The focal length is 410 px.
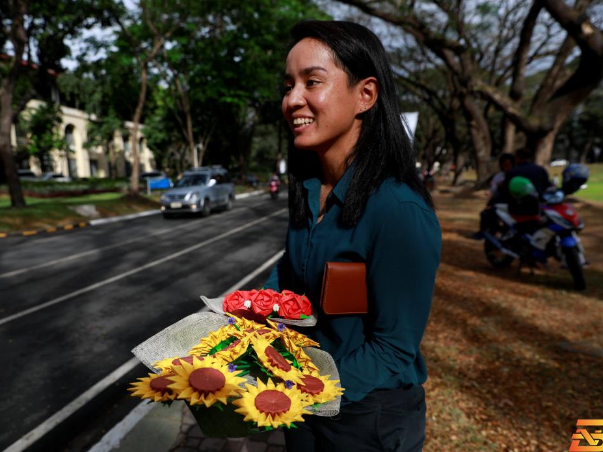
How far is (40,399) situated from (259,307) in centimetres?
338

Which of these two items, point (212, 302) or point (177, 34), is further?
point (177, 34)

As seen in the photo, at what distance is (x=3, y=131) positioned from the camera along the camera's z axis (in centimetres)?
1534

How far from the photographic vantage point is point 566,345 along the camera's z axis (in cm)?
434

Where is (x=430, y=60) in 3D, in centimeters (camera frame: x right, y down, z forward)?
(809, -1034, 2559)

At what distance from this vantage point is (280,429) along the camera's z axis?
318 centimetres

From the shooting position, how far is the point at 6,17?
15.3 m

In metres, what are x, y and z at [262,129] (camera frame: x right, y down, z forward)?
(-6.04, -14.85, 62.47)

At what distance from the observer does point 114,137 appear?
49.0 meters

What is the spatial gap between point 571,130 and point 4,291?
8347 centimetres

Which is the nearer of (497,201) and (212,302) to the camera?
(212,302)

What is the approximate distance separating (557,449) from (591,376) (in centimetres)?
125

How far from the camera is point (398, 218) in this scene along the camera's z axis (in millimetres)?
1186

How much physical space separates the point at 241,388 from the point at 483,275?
7151 millimetres

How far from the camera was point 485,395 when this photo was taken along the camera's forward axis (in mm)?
3440

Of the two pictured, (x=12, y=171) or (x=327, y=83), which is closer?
(x=327, y=83)

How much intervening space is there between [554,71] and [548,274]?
481 inches

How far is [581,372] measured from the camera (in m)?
3.78

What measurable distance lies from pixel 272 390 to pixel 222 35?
28.3m

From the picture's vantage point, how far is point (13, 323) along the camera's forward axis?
532cm

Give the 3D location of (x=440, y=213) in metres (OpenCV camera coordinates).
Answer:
(5.68, -0.50, 16.70)

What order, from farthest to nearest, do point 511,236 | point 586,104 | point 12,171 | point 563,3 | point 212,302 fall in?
point 586,104 → point 12,171 → point 563,3 → point 511,236 → point 212,302

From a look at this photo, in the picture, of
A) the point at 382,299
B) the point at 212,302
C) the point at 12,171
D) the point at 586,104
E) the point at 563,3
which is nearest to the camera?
the point at 382,299
